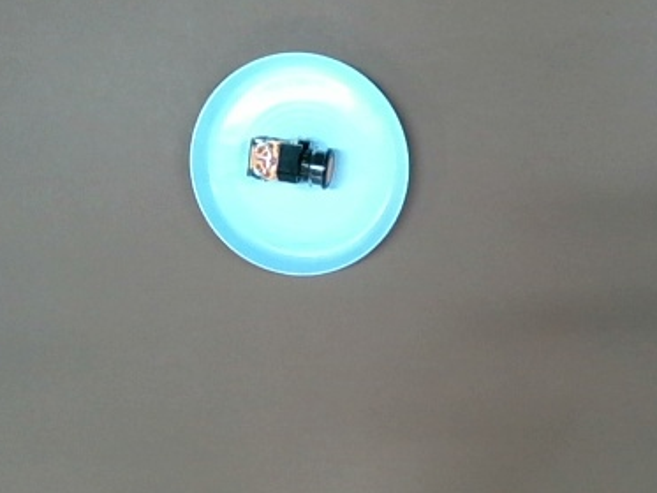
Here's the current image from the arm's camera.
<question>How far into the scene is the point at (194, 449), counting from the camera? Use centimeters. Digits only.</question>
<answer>66.4</answer>
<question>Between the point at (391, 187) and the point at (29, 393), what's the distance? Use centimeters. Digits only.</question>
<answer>39.9</answer>
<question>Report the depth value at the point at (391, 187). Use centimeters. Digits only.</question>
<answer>58.4</answer>
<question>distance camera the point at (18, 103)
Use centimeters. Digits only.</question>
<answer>63.3</answer>
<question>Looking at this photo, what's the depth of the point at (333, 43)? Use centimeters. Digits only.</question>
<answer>58.5</answer>
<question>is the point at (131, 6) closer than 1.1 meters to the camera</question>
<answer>Yes.</answer>
